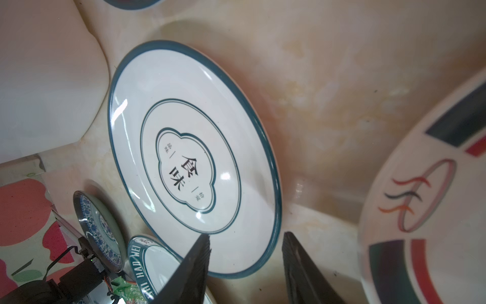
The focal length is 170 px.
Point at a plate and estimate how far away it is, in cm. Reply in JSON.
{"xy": [195, 159], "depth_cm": 14.0}
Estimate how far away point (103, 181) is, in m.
0.261
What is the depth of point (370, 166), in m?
0.086
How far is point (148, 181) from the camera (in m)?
0.181
